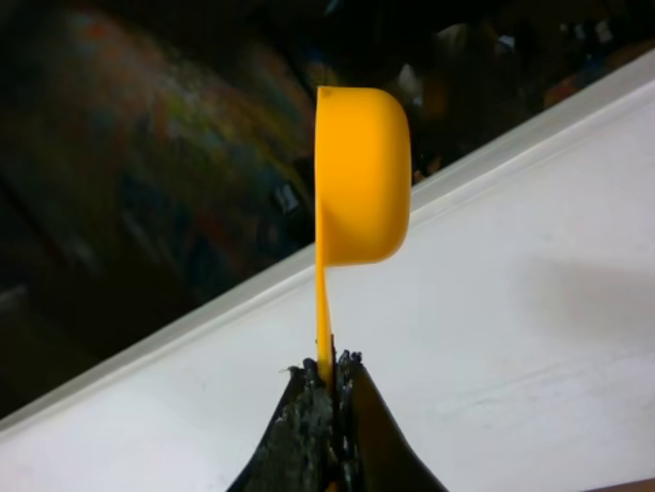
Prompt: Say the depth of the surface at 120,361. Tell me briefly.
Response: It's roughly 25.7 inches from the lens.

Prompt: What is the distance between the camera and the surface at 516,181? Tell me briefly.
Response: The surface at 516,181 sits about 15.8 inches away.

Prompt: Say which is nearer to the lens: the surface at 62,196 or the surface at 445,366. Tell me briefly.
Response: I'd say the surface at 445,366.

